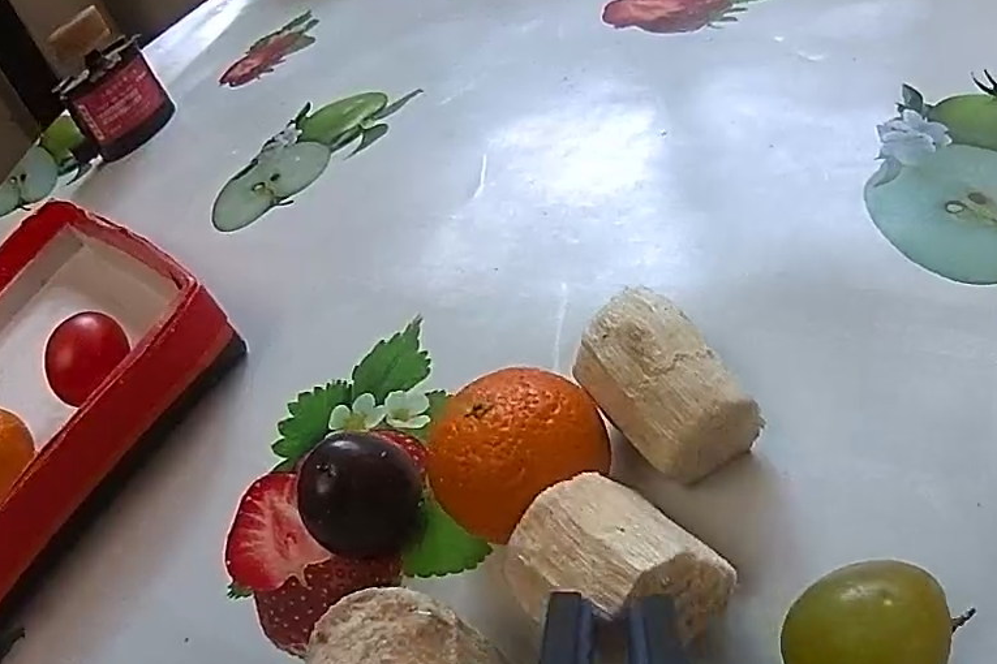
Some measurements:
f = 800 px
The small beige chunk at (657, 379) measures 0.024 meters across.
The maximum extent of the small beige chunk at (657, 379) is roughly 0.040 meters.
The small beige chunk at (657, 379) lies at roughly 0.150 meters from the camera.
